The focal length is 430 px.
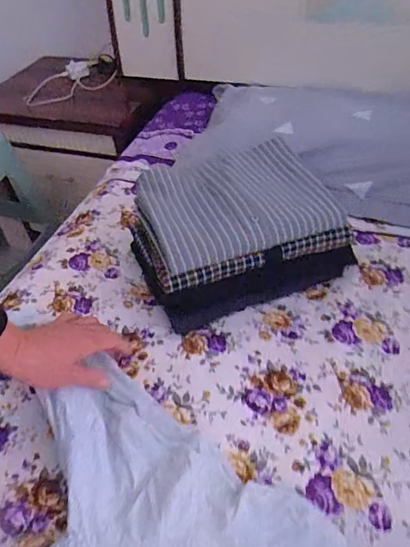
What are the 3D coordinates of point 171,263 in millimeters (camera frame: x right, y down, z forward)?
(-42, -13, 540)

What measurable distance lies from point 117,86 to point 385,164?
717 mm

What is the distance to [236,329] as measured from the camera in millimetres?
565

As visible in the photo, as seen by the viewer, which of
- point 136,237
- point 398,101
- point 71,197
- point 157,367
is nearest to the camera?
point 157,367

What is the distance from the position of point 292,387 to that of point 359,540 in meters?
0.161

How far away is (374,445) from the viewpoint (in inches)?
18.36

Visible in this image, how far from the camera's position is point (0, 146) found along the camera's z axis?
1084 millimetres

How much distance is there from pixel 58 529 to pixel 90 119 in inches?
32.55

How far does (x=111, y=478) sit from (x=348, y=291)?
0.388 metres

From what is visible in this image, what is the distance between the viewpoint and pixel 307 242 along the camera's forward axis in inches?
22.47

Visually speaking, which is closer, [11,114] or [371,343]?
[371,343]

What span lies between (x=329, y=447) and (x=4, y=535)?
34.0cm

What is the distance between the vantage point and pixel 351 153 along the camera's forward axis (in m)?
0.735

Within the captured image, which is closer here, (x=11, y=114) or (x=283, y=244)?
(x=283, y=244)

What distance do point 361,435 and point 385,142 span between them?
1.619 ft

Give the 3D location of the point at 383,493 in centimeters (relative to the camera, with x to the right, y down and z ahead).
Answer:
(18.0, 22.2, 43.6)

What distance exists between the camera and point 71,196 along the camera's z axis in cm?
124.0

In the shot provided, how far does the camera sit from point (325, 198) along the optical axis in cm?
59.3

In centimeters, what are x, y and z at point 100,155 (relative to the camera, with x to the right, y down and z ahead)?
(-25.4, -28.7, 105.1)

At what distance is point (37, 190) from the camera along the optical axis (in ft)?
4.119

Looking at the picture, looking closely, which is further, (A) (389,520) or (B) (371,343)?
(B) (371,343)

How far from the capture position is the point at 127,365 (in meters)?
0.552

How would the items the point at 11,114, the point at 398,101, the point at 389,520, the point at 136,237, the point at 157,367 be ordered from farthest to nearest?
the point at 11,114
the point at 398,101
the point at 136,237
the point at 157,367
the point at 389,520
